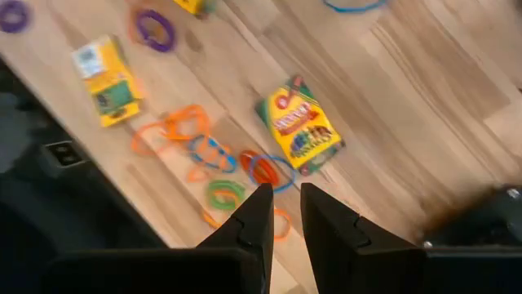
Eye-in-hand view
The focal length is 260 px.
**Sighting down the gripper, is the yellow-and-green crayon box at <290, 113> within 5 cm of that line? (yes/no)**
yes

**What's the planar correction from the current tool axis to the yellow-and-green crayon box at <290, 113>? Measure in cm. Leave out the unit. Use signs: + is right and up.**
[2, -2]

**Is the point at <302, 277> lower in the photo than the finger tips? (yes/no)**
yes

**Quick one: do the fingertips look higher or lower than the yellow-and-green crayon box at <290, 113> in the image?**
lower

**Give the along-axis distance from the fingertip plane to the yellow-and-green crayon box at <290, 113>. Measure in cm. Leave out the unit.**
23

